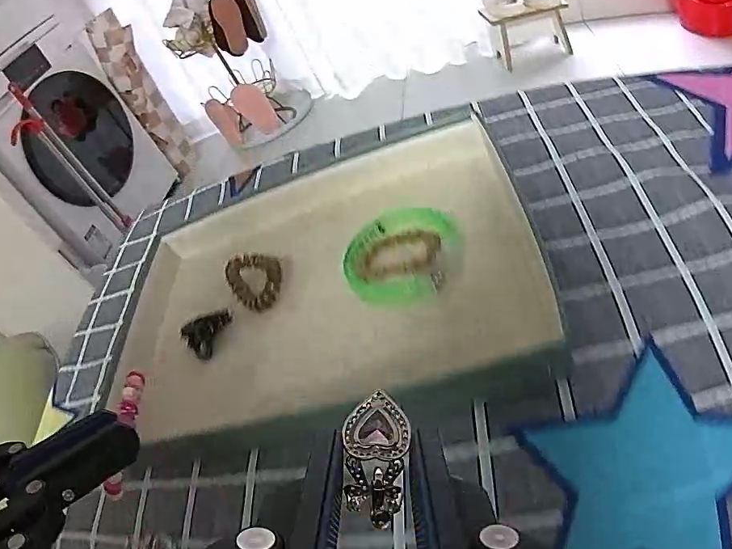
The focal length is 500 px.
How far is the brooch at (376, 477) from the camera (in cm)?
13.5
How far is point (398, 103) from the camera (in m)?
1.60
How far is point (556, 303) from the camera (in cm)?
22.2
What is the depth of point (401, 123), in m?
0.42
